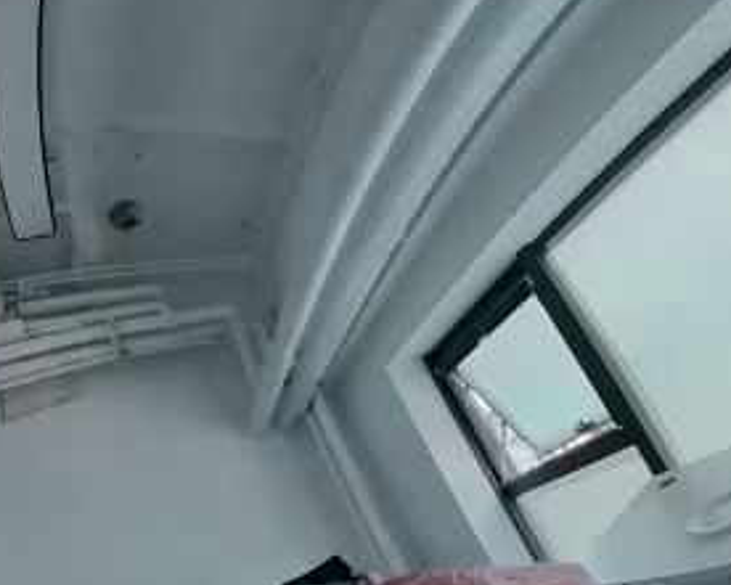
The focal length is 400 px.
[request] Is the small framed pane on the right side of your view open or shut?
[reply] Tilted open
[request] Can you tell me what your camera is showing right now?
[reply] It's a tilted view up at the corner of a room, with pale walls and ceiling, white pipes, part of a light fitting, and a dark-framed window on the right.
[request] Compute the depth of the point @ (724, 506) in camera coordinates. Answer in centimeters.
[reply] ~47 cm
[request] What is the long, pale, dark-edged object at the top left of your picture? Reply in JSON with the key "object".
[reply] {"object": "ceiling light"}
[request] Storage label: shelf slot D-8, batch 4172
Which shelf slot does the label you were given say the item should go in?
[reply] Slot D-8
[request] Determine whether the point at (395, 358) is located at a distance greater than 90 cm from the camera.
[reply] yes
